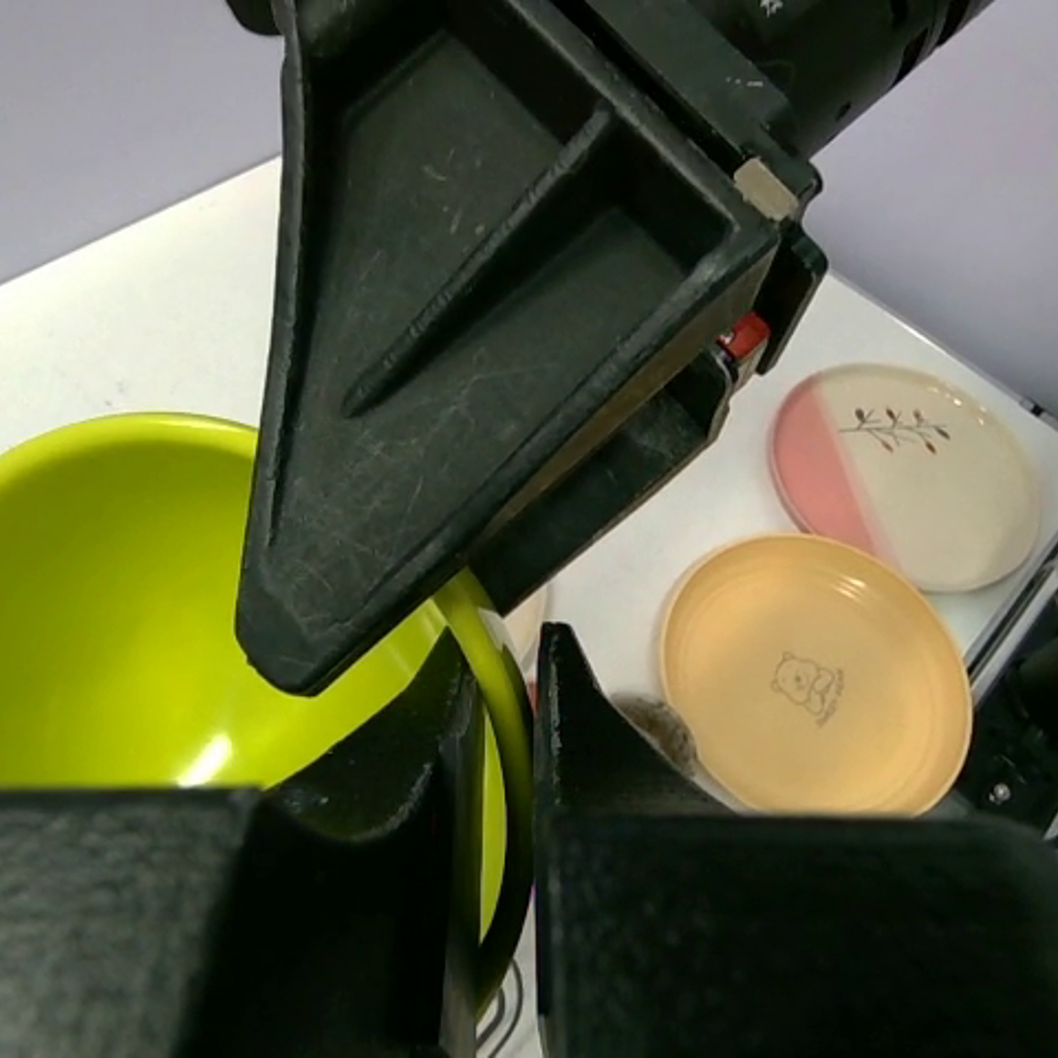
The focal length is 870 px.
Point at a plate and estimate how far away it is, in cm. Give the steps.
Location: (898, 468)
Edge pixels: (781, 408), (1037, 538)
Size in pixels = √((1037 - 781)² + (538 - 408)²) = 287 px
Actual size ≈ 21.1 cm
Distance from the camera = focal length · actual size / size in pixels = 870 · 21.1 / 287 = 64.0 cm
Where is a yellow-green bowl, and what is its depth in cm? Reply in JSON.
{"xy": [51, 649], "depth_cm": 16.1}
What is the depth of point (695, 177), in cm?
9.3
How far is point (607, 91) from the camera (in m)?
0.095
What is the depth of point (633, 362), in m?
0.098
